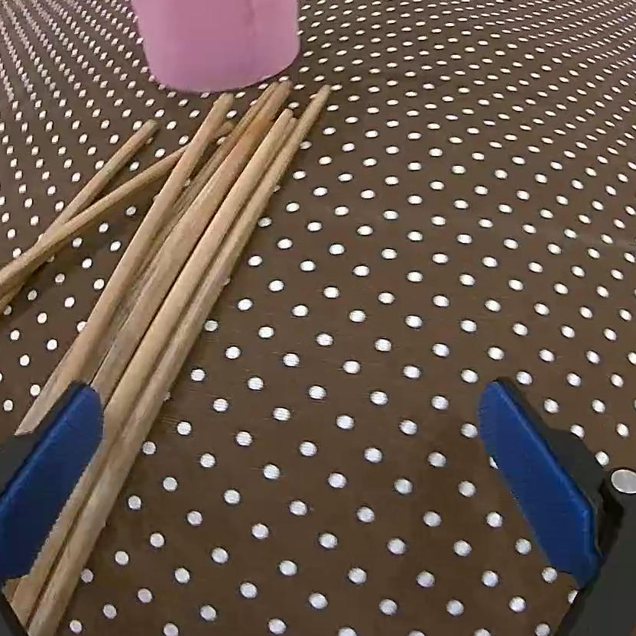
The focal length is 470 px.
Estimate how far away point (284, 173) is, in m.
0.176
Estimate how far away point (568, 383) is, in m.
0.120
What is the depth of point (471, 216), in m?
0.159
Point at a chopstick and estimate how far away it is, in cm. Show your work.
Location: (154, 368)
Opposite edges: (139, 346), (181, 367)
Size in pixels = √((181 − 139)² + (367 − 346)²) = 47 px
Real size ≈ 1.4 cm
Depth = focal length × real size / size in pixels = 470 × 1.4 / 47 = 14.0 cm
